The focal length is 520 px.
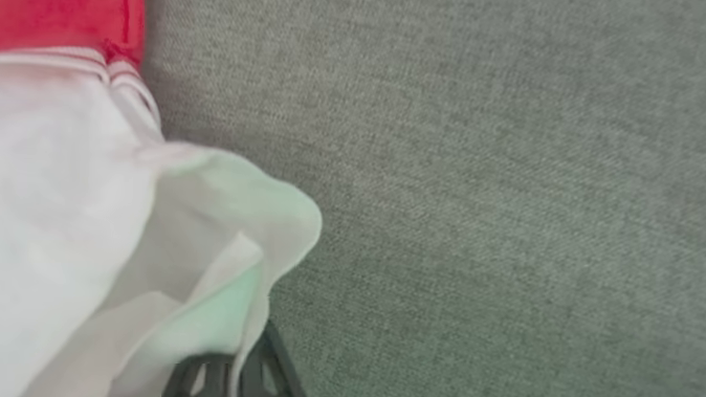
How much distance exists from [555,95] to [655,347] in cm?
5.9

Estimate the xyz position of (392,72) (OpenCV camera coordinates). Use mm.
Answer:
(9, -30, 134)

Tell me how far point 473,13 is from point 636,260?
0.067 m

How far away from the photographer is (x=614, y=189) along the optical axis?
0.129m

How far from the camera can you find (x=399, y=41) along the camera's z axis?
0.441ft

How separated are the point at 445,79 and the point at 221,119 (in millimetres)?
56

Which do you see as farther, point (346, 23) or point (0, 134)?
point (346, 23)

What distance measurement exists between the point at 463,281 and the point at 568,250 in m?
0.023

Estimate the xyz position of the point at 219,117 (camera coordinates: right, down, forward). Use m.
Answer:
(-0.035, -0.021, 0.134)

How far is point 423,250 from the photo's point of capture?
0.423ft

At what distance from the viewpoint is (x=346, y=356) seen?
128mm

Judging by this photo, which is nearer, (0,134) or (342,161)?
(0,134)

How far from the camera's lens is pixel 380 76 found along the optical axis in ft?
0.439

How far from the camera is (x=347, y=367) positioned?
12.7 cm

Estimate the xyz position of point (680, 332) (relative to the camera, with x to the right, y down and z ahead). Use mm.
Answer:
(69, 29, 126)

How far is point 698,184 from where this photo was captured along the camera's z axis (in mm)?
129

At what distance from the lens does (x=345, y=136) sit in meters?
0.132

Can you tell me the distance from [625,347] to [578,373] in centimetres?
1.1

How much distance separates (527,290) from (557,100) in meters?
0.044

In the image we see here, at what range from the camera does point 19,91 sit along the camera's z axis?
0.096 metres
